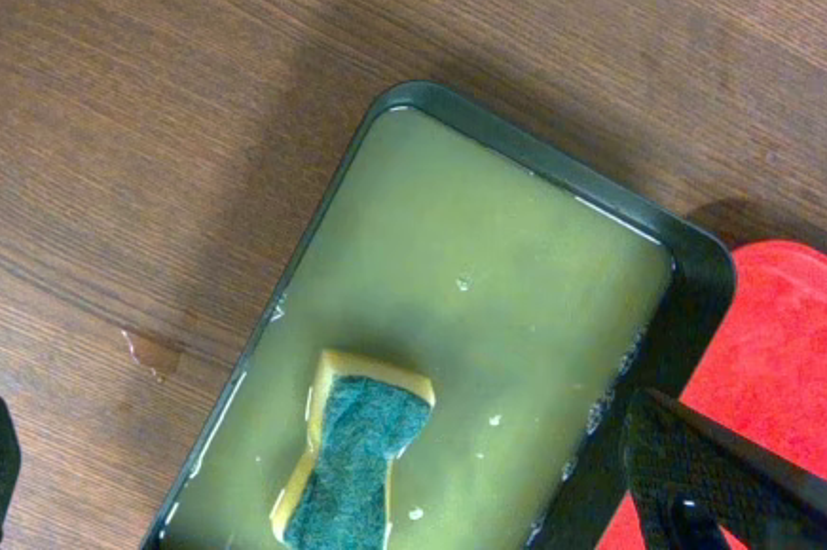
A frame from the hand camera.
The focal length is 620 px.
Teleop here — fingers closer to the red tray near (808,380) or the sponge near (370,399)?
sponge

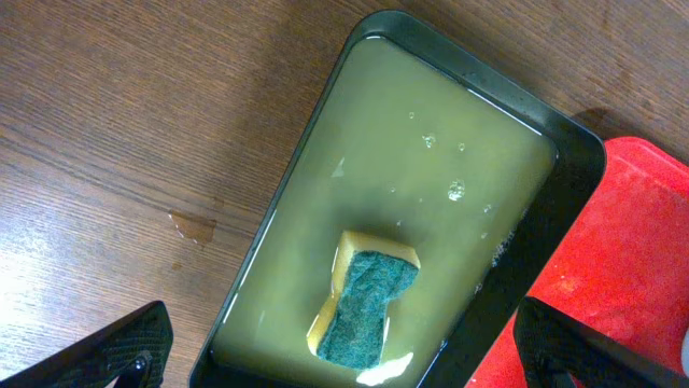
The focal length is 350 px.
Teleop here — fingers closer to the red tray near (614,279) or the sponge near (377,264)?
sponge

